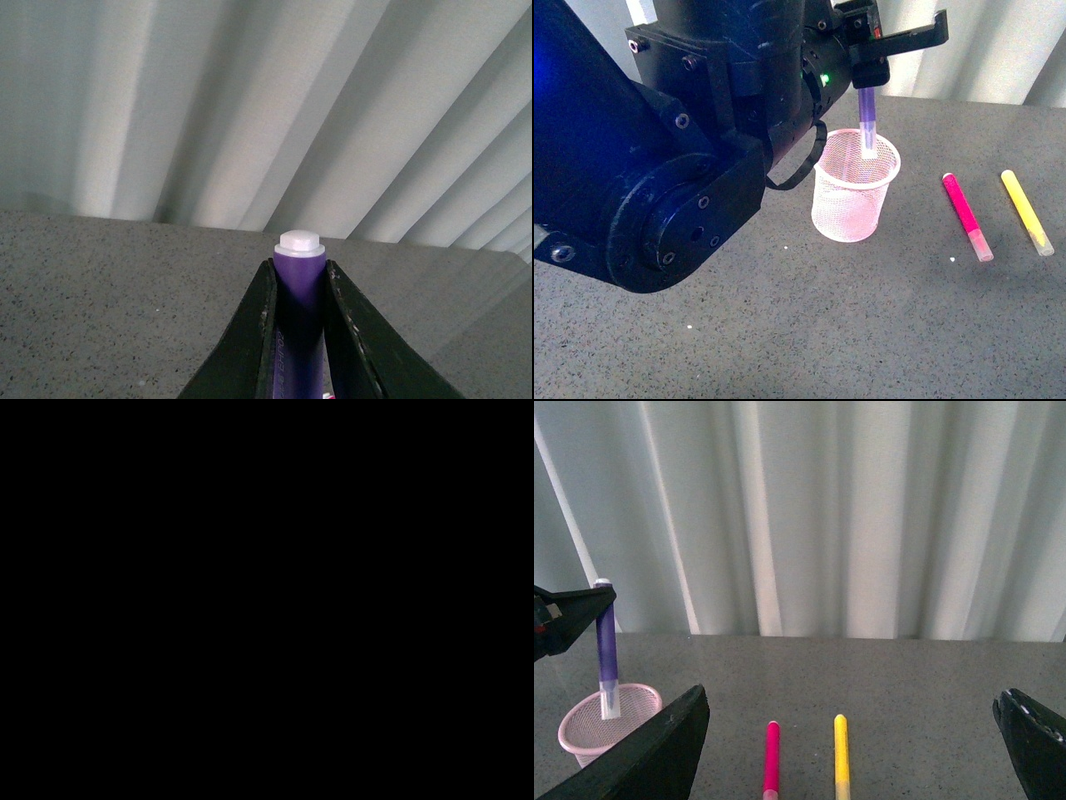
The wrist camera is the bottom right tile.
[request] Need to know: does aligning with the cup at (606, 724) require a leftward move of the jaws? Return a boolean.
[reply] true
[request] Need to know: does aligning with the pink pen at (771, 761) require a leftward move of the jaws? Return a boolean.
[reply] true
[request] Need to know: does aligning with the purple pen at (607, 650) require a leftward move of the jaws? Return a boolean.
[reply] true
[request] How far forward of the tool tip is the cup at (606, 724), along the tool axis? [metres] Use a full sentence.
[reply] Measured along the approach axis, the fingertips are short of the cup at (606, 724) by 0.180 metres.
